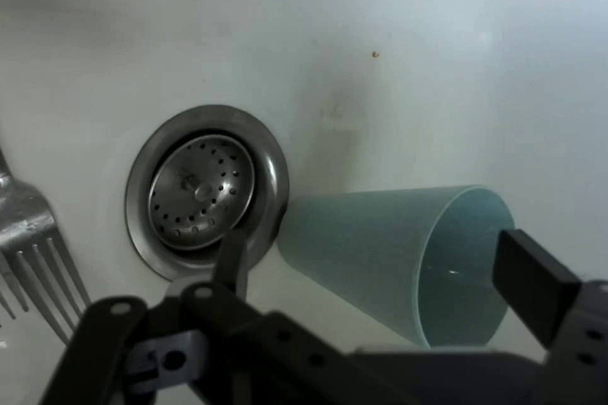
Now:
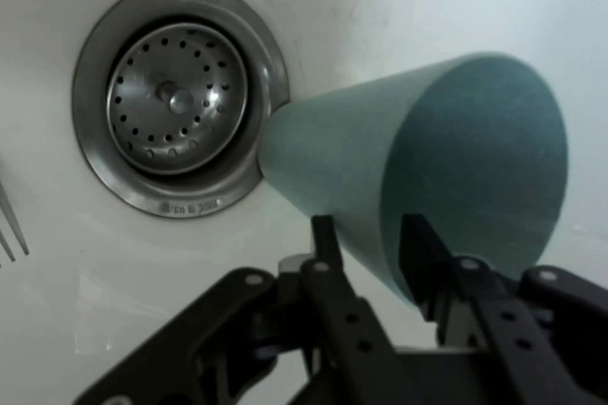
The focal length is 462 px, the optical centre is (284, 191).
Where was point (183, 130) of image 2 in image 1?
[203, 210]
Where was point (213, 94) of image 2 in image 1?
[226, 180]
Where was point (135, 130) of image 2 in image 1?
[165, 215]
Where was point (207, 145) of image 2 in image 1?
[222, 221]
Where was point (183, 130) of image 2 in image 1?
[202, 211]
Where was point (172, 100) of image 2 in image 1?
[196, 191]
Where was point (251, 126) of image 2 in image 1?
[257, 205]
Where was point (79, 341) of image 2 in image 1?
hidden
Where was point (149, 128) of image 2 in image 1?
[176, 212]
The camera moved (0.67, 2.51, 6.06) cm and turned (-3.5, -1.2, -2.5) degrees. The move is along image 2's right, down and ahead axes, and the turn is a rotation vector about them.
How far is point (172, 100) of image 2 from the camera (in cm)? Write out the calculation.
Same point in image 1: (196, 191)
Lens distortion: small
With the camera's turn undone = (196, 191) rotated by (3.5, 1.2, 2.5) degrees = (207, 159)
Shift in y = 159 - 100 = 59 px
Pixels from centre = 159 - 191 = -32 px
Depth = (focal length * move down - pixels from centre * move ahead) / shift = (462 * 2.51 - (-32) * 6.06) / 59 = (1159.62 - (-193.92)) / 59 = 1353.54 / 59 = 22.9 cm
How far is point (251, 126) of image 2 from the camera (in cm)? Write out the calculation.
Same point in image 1: (257, 205)
Lens distortion: small
With the camera's turn undone = (257, 205) rotated by (3.5, 1.2, 2.5) degrees = (267, 176)
Shift in y = 176 - 126 = 50 px
Pixels from centre = 176 - 191 = -15 px
Depth = (focal length * move down - pixels from centre * move ahead) / shift = (462 * 2.51 - (-15) * 6.06) / 50 = (1159.62 - (-90.9)) / 50 = 1250.52 / 50 = 25.0 cm
